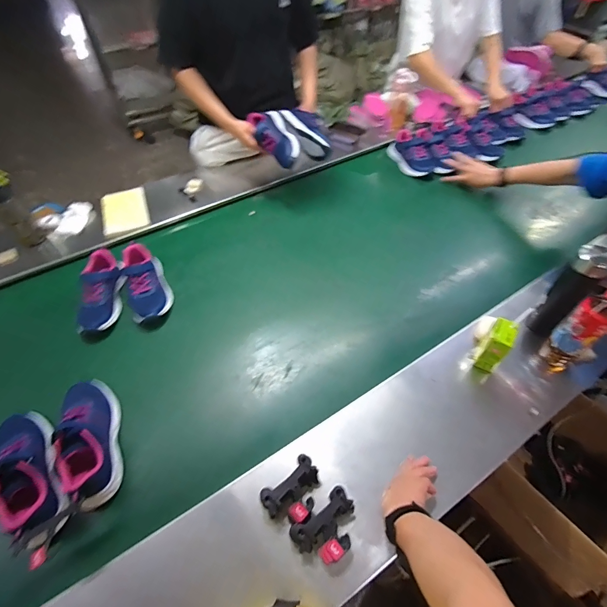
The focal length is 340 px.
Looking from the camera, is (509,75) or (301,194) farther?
(509,75)

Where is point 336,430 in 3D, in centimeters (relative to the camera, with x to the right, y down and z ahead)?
(6.4, 24.7, 67.1)

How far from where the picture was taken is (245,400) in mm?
740

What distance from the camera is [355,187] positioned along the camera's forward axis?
1221 mm

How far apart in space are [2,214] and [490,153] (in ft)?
5.122

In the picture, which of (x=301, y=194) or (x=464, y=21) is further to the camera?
(x=464, y=21)

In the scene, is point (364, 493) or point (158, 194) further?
point (158, 194)

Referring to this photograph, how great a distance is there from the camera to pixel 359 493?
603 mm

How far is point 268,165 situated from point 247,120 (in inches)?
8.79

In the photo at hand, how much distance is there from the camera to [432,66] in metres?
1.394

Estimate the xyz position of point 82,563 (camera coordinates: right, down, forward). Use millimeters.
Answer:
(-374, 440, 581)

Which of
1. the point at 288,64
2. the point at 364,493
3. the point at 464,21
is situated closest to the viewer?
the point at 364,493

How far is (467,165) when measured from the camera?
1.185 meters

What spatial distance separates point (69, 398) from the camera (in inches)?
26.91

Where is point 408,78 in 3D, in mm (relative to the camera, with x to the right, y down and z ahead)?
(397, -855, 1303)

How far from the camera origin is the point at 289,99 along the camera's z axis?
128.8 cm

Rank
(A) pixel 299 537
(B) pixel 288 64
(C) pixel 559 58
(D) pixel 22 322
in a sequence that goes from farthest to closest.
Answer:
(C) pixel 559 58 → (B) pixel 288 64 → (D) pixel 22 322 → (A) pixel 299 537

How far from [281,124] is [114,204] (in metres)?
0.585

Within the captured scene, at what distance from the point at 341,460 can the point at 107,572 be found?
41.6 centimetres

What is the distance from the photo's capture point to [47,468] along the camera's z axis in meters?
0.588

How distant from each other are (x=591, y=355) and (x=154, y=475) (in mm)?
940

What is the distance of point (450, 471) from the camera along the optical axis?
2.021 ft

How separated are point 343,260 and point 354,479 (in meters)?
0.614
